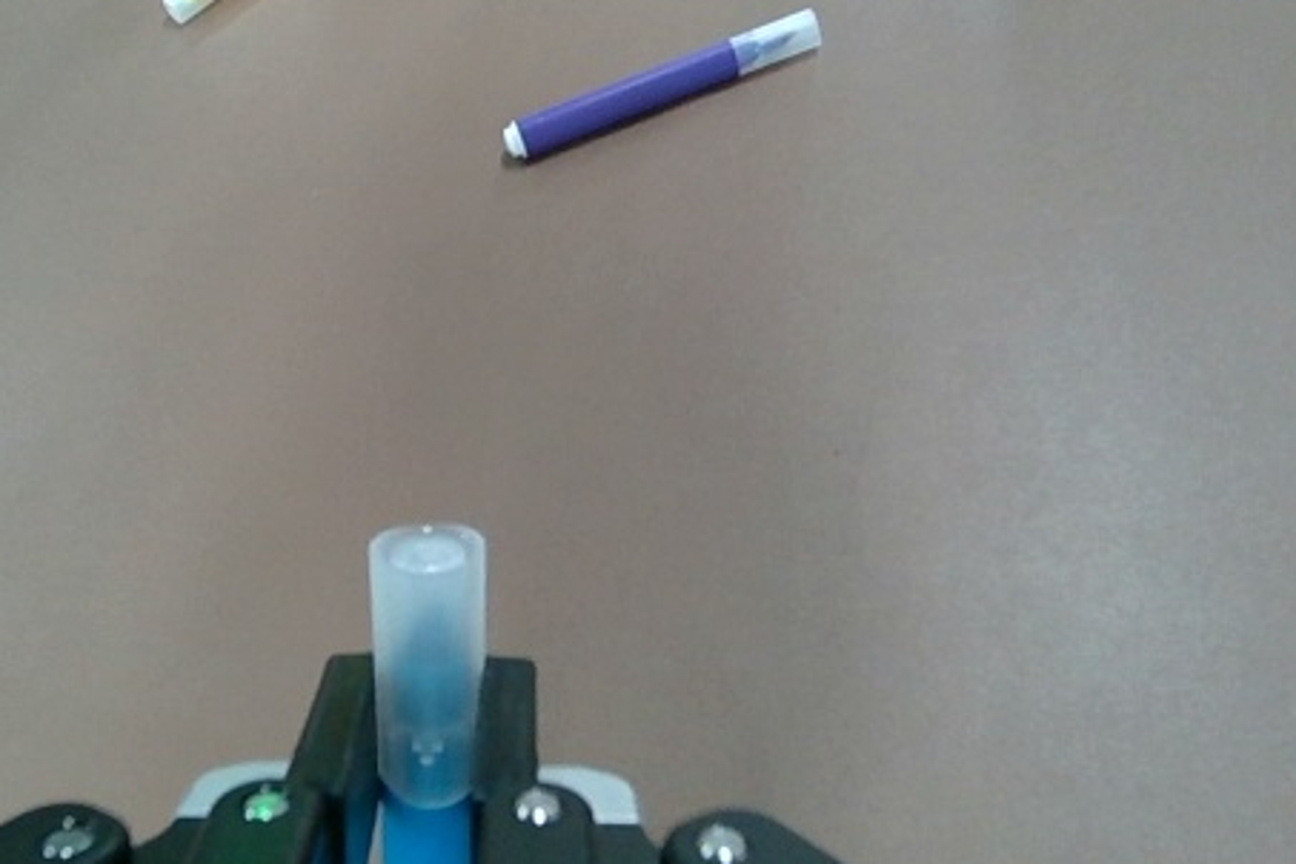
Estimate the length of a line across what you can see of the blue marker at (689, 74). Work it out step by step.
Real span ≈ 13.3 cm
Opposite edges: (508, 146), (817, 25)
Span in pixels = √((817 - 508)² + (146 - 25)²) = 332 px
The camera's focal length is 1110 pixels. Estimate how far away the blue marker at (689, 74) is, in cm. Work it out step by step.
Depth = focal length × real span / span in pixels = 1110 × 13.3 / 332 = 44.5 cm
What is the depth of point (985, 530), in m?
0.31
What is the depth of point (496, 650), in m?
0.33
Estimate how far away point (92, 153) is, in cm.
51.9
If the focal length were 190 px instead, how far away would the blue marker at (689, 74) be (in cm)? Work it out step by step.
Depth = focal length × real span / span in pixels = 190 × 13.3 / 332 = 7.6 cm
